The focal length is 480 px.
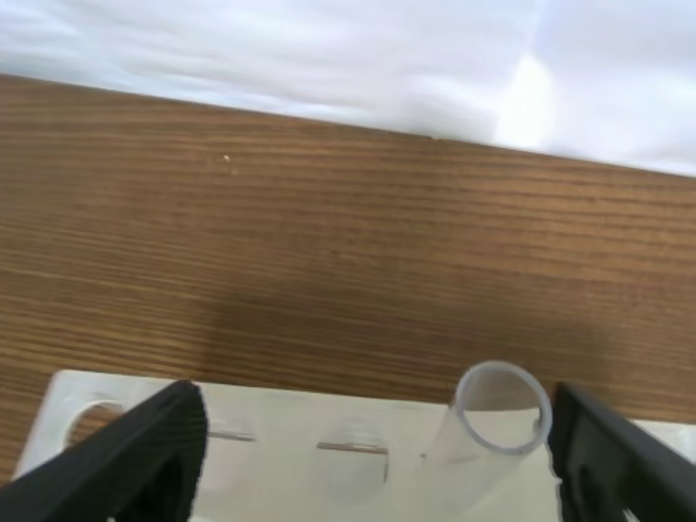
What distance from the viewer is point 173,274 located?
241 mm

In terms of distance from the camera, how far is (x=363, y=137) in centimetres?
27.9

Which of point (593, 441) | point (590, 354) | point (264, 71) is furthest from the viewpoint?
point (264, 71)

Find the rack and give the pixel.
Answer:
(319, 442)

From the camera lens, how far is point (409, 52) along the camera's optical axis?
0.236 metres

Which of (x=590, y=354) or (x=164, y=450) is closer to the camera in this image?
(x=164, y=450)

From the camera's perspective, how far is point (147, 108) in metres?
0.295

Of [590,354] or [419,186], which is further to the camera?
[419,186]

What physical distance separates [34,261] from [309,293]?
0.141 meters

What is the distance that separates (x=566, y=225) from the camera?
247 millimetres

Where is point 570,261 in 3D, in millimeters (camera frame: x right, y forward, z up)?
(114, 237, 0)

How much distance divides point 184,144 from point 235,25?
0.073 meters

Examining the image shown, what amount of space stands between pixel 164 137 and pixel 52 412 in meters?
0.200

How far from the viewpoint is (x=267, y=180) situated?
266 mm

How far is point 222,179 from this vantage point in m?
0.268

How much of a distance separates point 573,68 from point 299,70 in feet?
0.462

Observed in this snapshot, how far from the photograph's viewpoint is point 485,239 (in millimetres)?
243

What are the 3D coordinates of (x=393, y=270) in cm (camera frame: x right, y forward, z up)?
(2.3, 23.6, -0.5)
